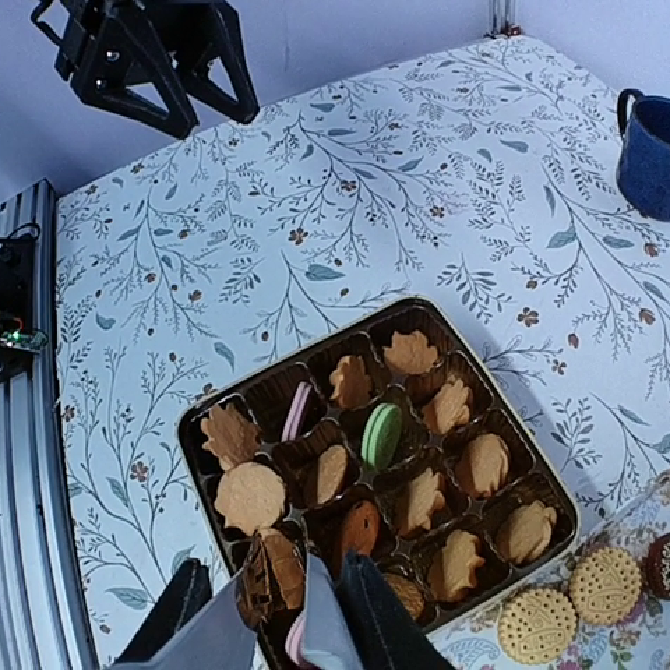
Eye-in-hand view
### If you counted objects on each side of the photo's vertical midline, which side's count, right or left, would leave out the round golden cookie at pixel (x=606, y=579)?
left

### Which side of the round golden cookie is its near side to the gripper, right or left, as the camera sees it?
left

